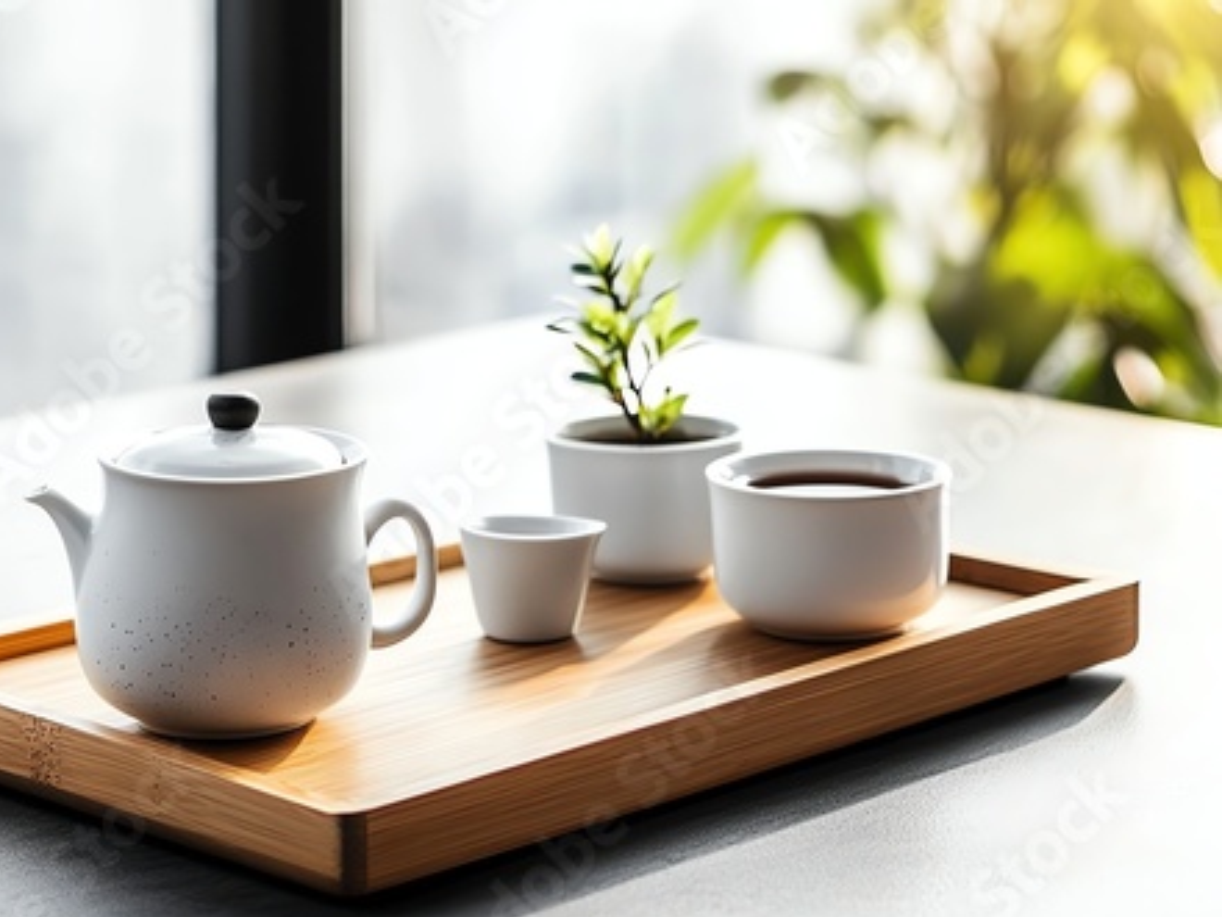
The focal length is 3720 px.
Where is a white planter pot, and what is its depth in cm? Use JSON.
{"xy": [640, 496], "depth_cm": 155.2}
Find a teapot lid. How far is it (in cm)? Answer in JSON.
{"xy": [231, 445], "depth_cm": 132.5}
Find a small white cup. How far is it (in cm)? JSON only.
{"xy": [831, 540], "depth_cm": 143.7}
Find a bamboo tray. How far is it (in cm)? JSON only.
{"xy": [481, 715], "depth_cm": 137.6}
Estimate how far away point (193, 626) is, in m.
1.312
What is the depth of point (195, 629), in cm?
131.2
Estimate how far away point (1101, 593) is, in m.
1.500
